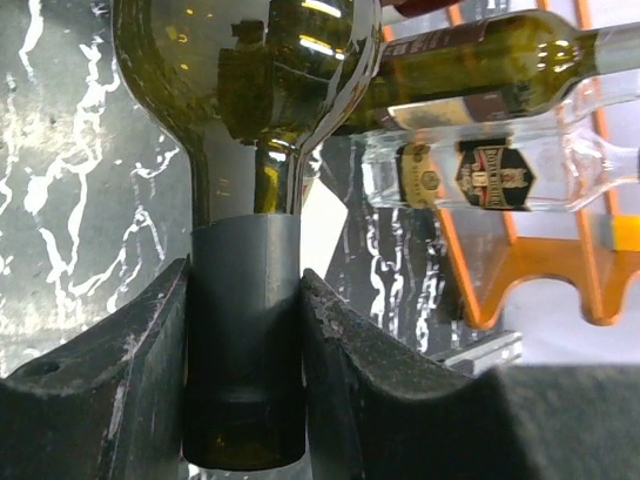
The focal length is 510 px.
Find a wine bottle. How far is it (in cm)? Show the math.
Pixel: (490, 69)
Edges: (540, 11), (552, 106)
Apparent span = sqrt((552 - 540)**2 + (106 - 11)**2) = 96 px
Physical span ~ 6.4 cm
Distance from the camera = focal length * physical span / apparent span = 510 * 6.4 / 96 = 34.0 cm
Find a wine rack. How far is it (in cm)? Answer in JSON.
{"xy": [598, 269], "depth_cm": 61.0}
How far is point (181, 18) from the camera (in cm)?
11.7
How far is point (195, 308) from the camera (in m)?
0.124
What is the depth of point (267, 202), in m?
0.125
